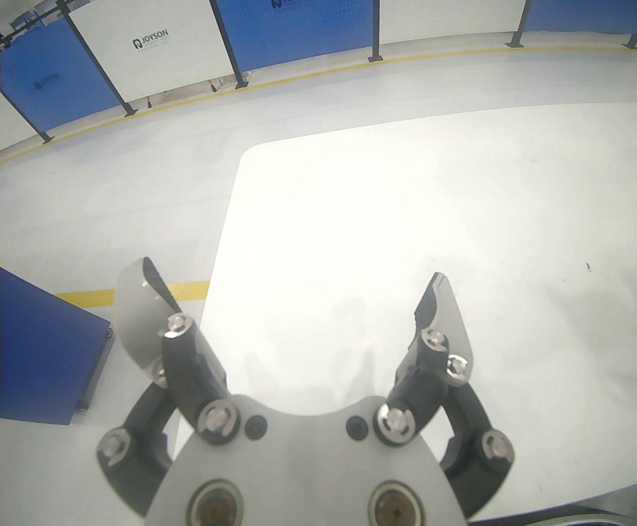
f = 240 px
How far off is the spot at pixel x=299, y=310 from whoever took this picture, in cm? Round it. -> Along the camera's viewing axis, the spot at pixel x=299, y=310 is 29 cm out.
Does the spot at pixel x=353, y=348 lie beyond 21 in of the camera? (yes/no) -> no
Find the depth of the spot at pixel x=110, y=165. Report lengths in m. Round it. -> The camera sees the spot at pixel x=110, y=165 at a depth of 2.26 m.
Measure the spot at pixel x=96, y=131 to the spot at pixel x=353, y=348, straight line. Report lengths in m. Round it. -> The estimated distance from the spot at pixel x=353, y=348 to the spot at pixel x=96, y=131 is 4.28 m.
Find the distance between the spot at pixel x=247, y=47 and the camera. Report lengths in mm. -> The spot at pixel x=247, y=47 lies at roughly 2474 mm from the camera.
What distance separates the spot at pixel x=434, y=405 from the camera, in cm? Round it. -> From the lens, the spot at pixel x=434, y=405 is about 7 cm away.
